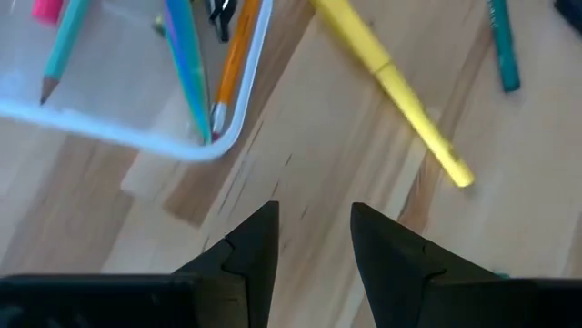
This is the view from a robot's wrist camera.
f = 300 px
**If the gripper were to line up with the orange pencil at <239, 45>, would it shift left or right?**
Left, as far as I can tell.

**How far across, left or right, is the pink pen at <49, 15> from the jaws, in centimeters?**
12.5 centimeters left, approximately.

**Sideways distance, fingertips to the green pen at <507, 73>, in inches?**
Around 4.3 inches right.

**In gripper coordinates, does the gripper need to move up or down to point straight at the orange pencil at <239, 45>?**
It's up in the gripper's frame.

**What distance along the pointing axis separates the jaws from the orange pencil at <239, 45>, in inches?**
Still 2.6 inches.

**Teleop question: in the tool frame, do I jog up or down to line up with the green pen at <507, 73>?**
You'd move up.

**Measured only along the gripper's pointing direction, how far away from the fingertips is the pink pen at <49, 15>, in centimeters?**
Roughly 5.7 centimeters.

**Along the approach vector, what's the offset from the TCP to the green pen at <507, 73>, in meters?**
Approximately 0.074 meters.

